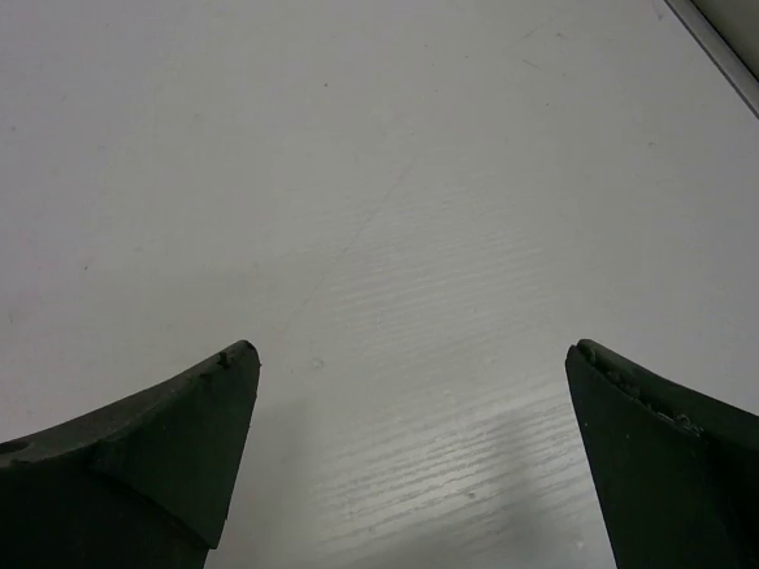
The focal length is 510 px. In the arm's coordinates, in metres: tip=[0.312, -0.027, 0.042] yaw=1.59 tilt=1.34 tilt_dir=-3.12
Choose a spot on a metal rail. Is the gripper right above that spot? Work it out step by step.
Metal rail: pixel (738, 69)
Going straight down, the gripper lands at: (418, 404)
Error right in the picture ≈ 0.183 m
Error up in the picture ≈ 0.187 m
Picture right, in the arm's axes = (cos(yaw), sin(yaw)) = (cos(1.59), sin(1.59)) = (-0.019, 1.000)
Picture up, in the arm's axes = (-sin(yaw), cos(yaw)) = (-1.000, -0.019)
Move = error right × picture right + error up × picture up = 0.183 × (-0.019, 1.000) + 0.187 × (-1.000, -0.019) = (-0.190, 0.179) m
Target = tip + move = (0.312, -0.027) + (-0.190, 0.179) = (0.122, 0.152) m
Length of the move = √((-0.190)² + 0.179²) = 0.261 m
Lined up (within 0.02 m)? 0.261 ≥ 0.02, so no
